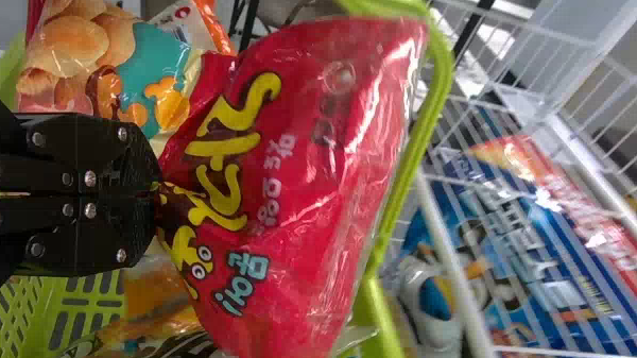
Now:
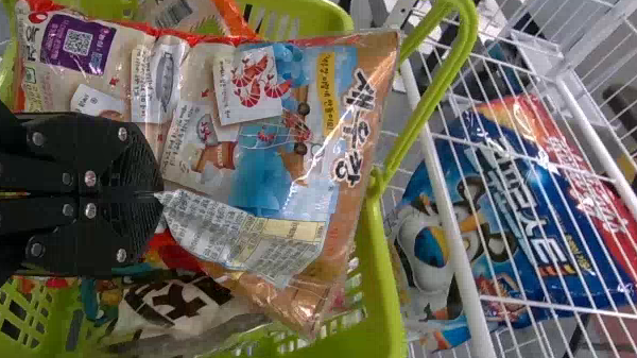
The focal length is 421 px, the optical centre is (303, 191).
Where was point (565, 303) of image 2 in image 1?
[588, 351]
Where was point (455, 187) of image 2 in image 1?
[455, 232]
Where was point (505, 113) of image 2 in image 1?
[498, 154]
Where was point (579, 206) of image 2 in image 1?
[587, 244]
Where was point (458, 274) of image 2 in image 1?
[467, 326]
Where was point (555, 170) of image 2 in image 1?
[558, 208]
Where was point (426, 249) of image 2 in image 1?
[431, 301]
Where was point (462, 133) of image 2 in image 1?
[457, 175]
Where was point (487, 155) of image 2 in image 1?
[485, 197]
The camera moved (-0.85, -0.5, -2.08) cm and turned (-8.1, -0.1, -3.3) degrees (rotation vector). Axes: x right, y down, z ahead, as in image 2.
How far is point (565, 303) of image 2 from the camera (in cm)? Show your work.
In image 1: (588, 351)
Lens distortion: small
Without the rotation = (588, 351) rotated by (8.1, 0.1, 3.3) degrees = (569, 301)
Disparity in x = 569 - 565 = 4 px, too small to triangulate
Estimated depth ≈ 40.0 cm
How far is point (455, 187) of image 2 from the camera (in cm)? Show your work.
In image 1: (455, 232)
Lens distortion: small
Without the rotation = (455, 232) rotated by (8.1, 0.1, 3.3) degrees = (454, 181)
Disparity in y = 181 - 187 = -6 px, too small to triangulate
Estimated depth ≈ 51.1 cm
